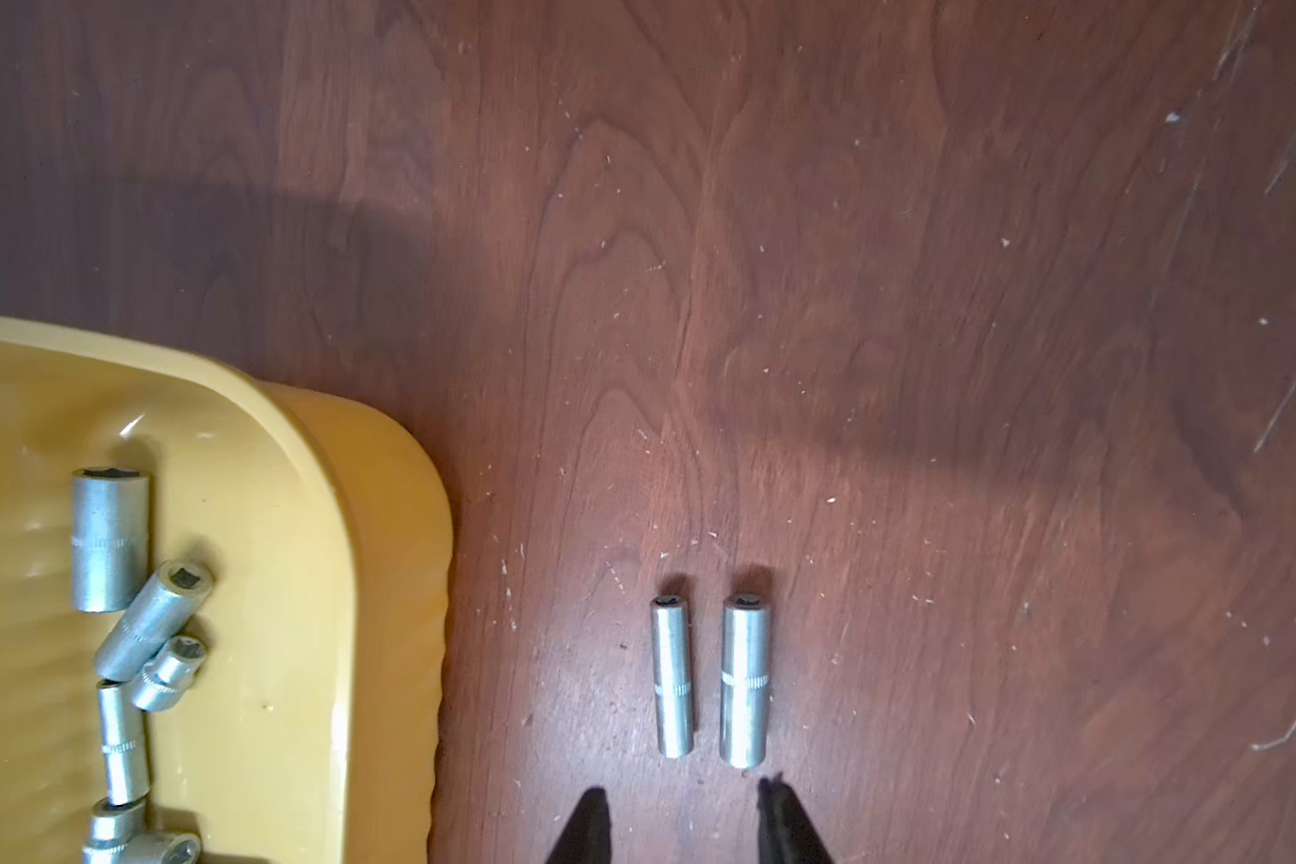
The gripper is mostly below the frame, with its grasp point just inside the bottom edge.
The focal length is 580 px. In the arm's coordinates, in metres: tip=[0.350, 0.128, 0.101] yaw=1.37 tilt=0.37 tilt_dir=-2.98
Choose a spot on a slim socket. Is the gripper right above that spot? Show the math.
Slim socket: at (671, 651)
Where the gripper would land: (738, 649)
Error right in the image ≈ -0.021 m
Error up in the image ≈ -0.003 m
Image right, in the arm's axes = (cos(yaw), sin(yaw)) = (cos(1.37), sin(1.37)) = (0.199, 0.980)
Image up, in the arm's axes = (-sin(yaw), cos(yaw)) = (-0.980, 0.199)
Move = error right × image right + error up × image up = -0.021 × (0.199, 0.980) + (-0.003) × (-0.980, 0.199) = (-0.001, -0.021) m
New position = tip + move = (0.350, 0.128) + (-0.001, -0.021) = (0.349, 0.107) m
Distance to move = √((-0.001)² + (-0.021)²) = 0.021 m
Lined up (within 0.02 m)? 0.021 ≥ 0.02, so no
